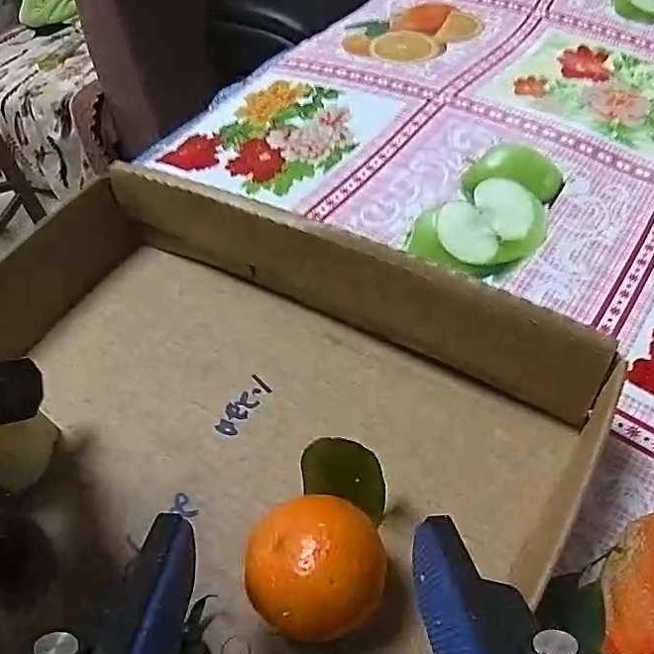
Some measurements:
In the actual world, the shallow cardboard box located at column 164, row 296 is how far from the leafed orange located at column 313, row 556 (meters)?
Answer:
~0.134 meters
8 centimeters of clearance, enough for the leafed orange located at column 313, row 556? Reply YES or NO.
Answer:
YES
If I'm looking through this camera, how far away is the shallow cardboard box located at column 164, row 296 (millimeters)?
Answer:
~229 millimeters
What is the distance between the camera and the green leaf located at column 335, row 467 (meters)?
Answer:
~0.145 meters
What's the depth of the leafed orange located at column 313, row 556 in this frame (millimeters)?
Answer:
~128 millimeters
